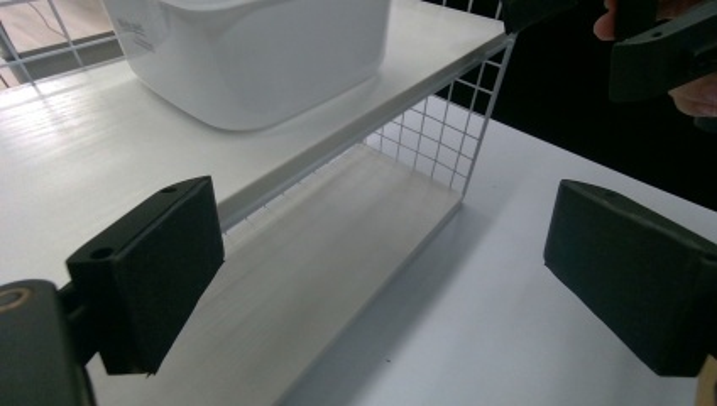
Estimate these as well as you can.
Can you see a white plastic tub? Reply YES or NO.
YES
